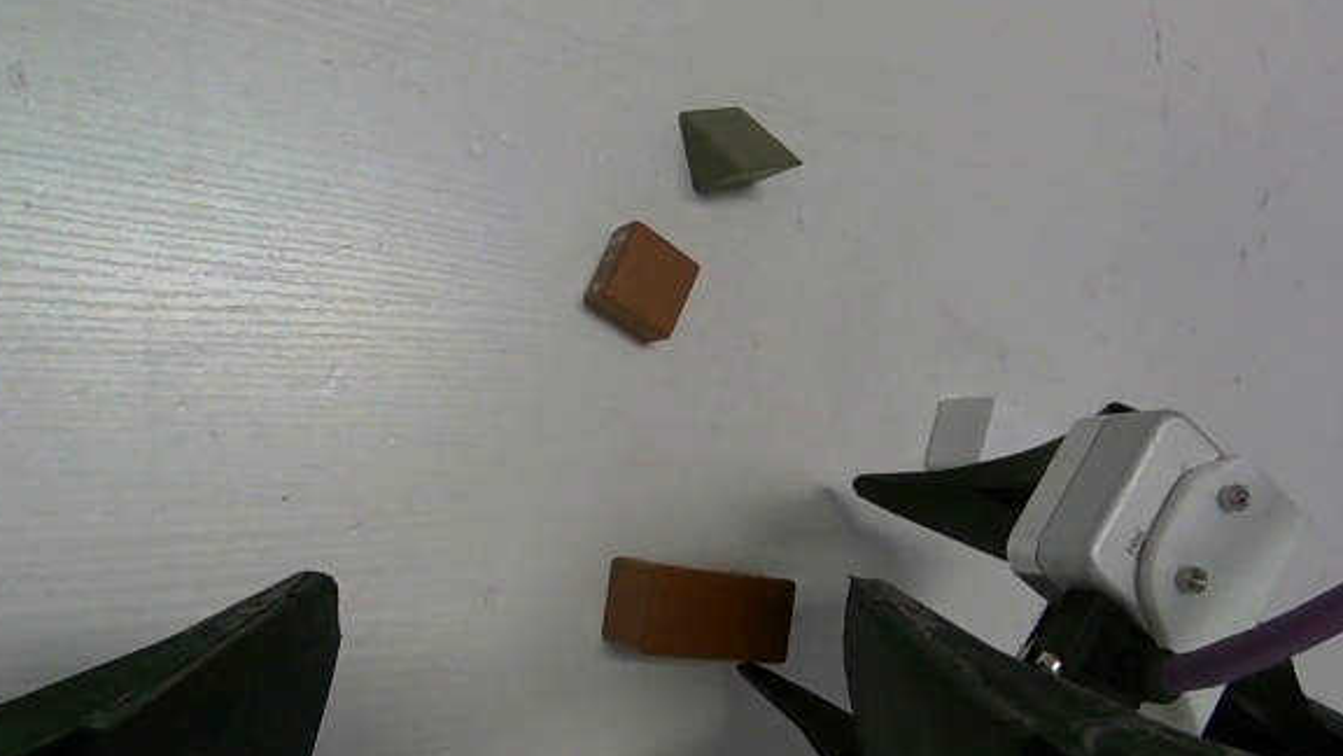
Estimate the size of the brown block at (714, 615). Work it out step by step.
Actual size ~ 6.4 cm
Opposite edges: (606, 601), (788, 626)
Size in the image = sqrt((788 - 606)**2 + (626 - 601)**2) = 184 px
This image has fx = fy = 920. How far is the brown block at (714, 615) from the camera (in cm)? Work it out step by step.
Depth = focal length * actual size / size in the image = 920 * 6.4 / 184 = 32.0 cm
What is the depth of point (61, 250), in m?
0.24
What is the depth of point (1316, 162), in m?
0.56
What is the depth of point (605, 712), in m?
0.32
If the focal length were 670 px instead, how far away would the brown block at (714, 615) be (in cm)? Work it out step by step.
Depth = focal length * actual size / size in the image = 670 * 6.4 / 184 = 23.3 cm
